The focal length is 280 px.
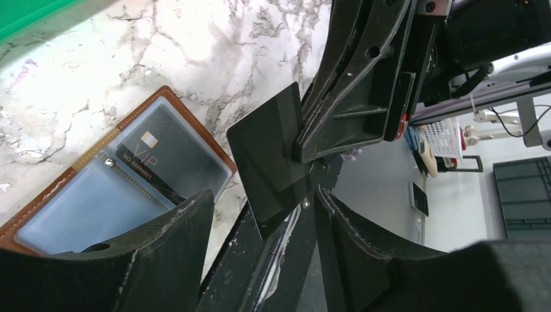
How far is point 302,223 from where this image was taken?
1.174ft

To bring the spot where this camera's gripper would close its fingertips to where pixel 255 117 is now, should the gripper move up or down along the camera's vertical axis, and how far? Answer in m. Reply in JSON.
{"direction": "up", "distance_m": 0.039}

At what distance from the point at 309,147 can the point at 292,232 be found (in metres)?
0.197

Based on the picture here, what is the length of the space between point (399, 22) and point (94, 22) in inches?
8.42

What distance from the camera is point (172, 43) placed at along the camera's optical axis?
257 mm

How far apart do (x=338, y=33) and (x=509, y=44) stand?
135 mm

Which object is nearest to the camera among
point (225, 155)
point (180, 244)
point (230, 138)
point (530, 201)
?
point (180, 244)

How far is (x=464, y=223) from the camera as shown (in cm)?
238.1

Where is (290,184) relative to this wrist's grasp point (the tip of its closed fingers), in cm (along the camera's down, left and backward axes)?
(-0.3, -1.5, -2.6)

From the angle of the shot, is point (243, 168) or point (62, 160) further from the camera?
point (62, 160)

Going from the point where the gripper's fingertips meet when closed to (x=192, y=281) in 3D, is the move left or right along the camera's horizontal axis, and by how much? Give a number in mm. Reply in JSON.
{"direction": "left", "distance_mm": 25}

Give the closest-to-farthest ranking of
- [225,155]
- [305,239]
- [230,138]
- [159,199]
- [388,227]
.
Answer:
1. [230,138]
2. [159,199]
3. [225,155]
4. [305,239]
5. [388,227]

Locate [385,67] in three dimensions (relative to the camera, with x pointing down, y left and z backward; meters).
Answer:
(-0.062, -0.073, -0.190)

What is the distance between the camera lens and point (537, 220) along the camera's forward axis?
2.065 m

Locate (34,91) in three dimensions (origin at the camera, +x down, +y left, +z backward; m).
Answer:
(-0.042, 0.150, -0.171)

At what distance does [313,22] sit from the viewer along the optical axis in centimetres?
49.6

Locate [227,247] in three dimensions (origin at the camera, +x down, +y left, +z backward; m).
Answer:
(0.084, 0.048, -0.265)

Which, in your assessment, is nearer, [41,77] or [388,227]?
[41,77]

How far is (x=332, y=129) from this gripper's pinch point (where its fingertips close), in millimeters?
64

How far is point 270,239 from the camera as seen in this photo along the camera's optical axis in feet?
1.023

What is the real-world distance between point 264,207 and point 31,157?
0.462ft

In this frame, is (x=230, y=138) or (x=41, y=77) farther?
(x=41, y=77)

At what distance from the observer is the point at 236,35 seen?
0.327 m

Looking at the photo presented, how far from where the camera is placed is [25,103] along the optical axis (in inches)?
6.59

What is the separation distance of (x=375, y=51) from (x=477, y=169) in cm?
286.2

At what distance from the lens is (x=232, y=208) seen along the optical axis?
0.910 ft

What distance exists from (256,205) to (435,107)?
2.248 feet
